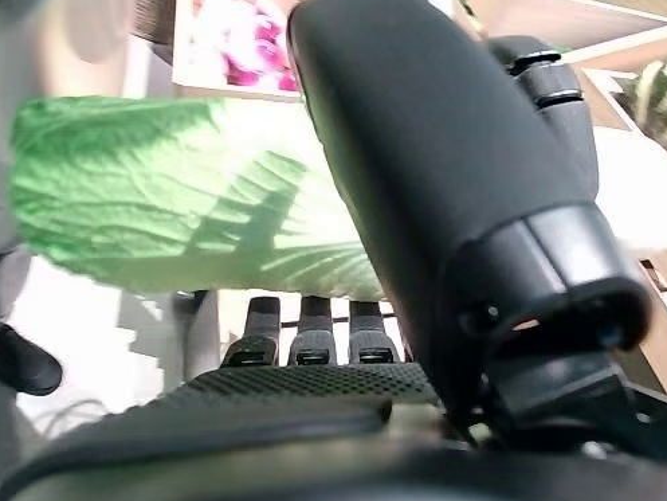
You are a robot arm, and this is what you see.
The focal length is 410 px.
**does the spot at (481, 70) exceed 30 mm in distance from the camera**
yes

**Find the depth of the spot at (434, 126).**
63 mm

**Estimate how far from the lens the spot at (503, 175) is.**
57 mm

